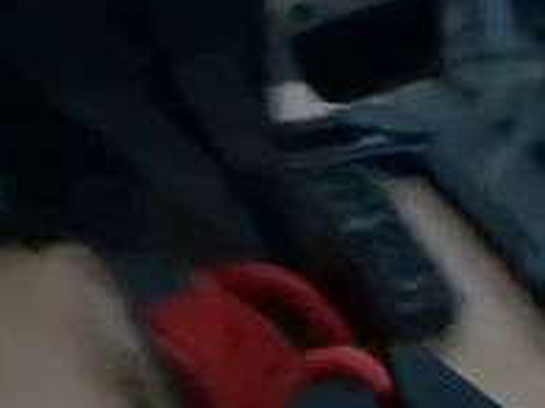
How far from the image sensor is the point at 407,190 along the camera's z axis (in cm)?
60.5

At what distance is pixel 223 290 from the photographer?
138 mm

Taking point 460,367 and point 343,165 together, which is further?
point 343,165

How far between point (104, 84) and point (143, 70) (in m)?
0.012

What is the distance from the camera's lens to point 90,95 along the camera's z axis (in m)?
0.179

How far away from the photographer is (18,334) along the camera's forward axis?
1.599 feet

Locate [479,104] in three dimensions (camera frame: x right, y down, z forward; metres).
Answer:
(0.562, -0.269, 2.445)

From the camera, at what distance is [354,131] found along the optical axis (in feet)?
2.116

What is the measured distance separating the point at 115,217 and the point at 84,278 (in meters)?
0.356

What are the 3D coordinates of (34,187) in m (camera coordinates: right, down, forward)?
(-0.051, -0.003, 0.195)

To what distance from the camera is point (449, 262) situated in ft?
1.740

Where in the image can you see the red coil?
[240,362]

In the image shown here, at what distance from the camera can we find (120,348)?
471mm

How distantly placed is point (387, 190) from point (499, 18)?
147.0 centimetres

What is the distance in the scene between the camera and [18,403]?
43.8cm

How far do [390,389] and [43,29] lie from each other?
0.122m
